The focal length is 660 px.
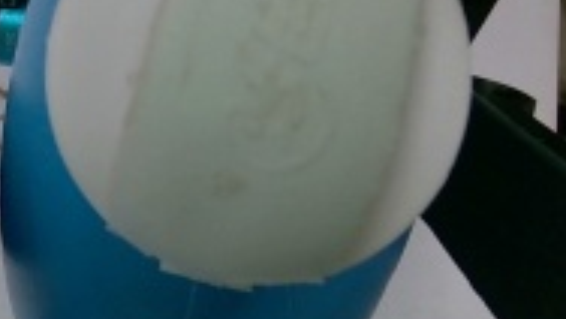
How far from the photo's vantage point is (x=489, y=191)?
9.5cm

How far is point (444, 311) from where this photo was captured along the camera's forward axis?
29.5 cm

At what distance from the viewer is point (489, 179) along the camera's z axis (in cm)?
9.4

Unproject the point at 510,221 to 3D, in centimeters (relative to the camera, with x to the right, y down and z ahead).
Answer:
(2.8, 0.8, 9.1)

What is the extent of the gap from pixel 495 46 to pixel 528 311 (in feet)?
0.74

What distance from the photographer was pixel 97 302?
3.33 inches

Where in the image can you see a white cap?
(266, 40)

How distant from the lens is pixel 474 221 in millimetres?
99

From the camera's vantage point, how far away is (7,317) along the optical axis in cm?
26.3

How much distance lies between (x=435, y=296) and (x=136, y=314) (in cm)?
22.7

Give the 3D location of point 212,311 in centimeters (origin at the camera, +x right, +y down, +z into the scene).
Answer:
(-0.9, 1.9, 8.4)

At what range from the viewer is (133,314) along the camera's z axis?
0.277 feet

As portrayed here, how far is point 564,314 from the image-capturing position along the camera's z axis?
0.08 metres
